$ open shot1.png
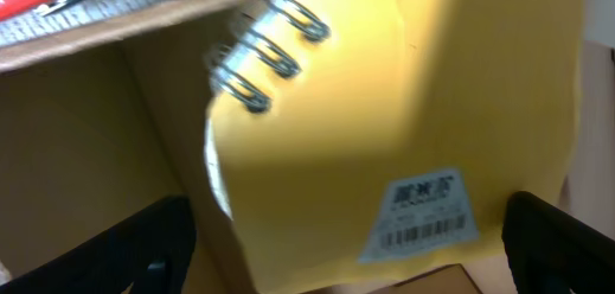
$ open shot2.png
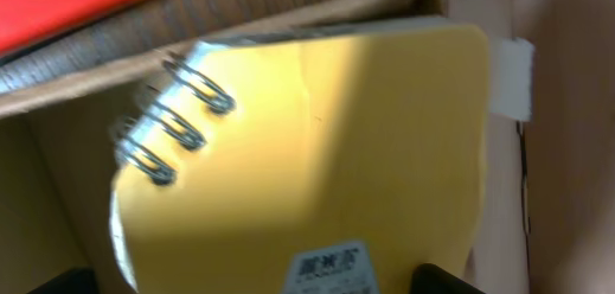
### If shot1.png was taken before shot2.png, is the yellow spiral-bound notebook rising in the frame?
No

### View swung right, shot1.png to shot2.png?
Yes

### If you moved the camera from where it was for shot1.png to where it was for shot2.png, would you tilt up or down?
Up

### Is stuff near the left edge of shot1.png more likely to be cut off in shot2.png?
Yes

